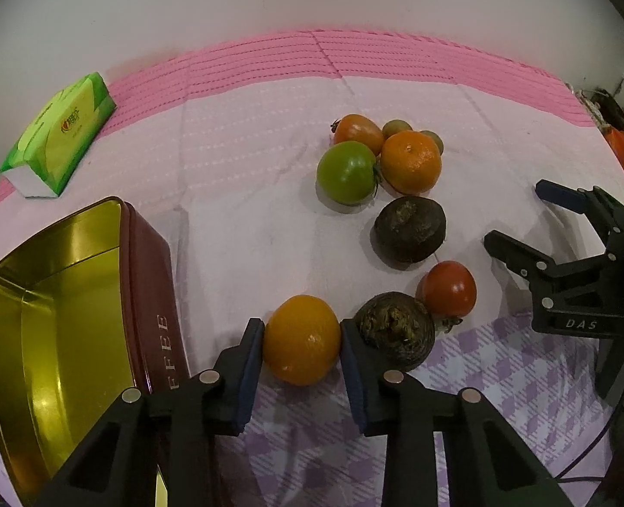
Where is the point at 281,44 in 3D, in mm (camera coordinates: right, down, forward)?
(-34, -256, 251)

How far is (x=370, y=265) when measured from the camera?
0.145m

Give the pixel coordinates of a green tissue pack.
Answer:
(59, 135)

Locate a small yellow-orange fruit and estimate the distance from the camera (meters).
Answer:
[302,338], 0.099 meters

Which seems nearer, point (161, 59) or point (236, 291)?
point (236, 291)

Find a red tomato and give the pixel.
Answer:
[449, 289]

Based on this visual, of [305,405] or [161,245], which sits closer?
[305,405]

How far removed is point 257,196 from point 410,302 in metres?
0.108

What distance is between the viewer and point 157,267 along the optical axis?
125 millimetres

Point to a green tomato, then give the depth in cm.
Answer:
(347,172), 13.5 cm

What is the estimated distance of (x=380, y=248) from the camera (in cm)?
14.8

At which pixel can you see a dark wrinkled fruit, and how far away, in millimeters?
(395, 330), 108 millimeters

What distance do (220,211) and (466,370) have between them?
174 millimetres

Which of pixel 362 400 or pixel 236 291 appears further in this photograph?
pixel 236 291

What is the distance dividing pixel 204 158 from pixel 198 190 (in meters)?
0.030

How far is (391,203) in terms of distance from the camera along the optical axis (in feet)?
0.469

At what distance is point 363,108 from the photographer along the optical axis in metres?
0.199

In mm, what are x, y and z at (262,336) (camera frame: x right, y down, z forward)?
(-21, 35, 107)

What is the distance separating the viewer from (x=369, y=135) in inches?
5.94

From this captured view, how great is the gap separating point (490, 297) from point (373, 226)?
0.088 meters

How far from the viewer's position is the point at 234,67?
0.232 meters

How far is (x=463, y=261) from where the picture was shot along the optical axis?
0.483 feet

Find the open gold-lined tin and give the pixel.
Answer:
(53,293)
